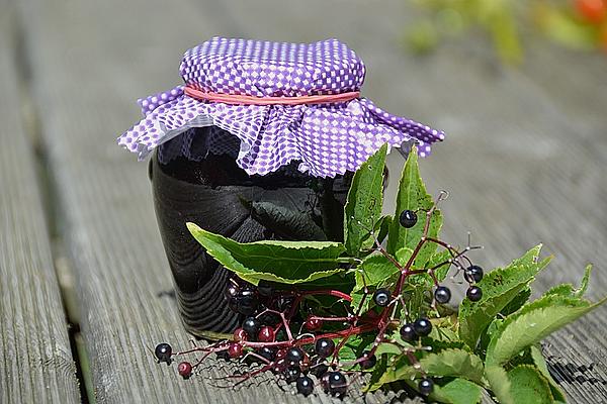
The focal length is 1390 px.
Prompt: What's the actual width across the jar of dark jam at x=234, y=220? Measure in centimetres.
Response: 9.0 cm.

Prompt: How far do you reckon the fabric ruffle edge at x=279, y=131 is from the green leaf at x=272, y=258? Measure in centimetres.
Response: 5.6 cm.

Prompt: If I'm looking through this camera, how far away is the berry umbel? Measure in centimetres.
Response: 64.5 cm.

Prompt: length the fabric ruffle edge please
Measure in centimetres.
Response: 14.4 cm.

Prompt: Looking at this picture, how long is the pink elastic band? Measure in centimetres.
Response: 7.7 cm.

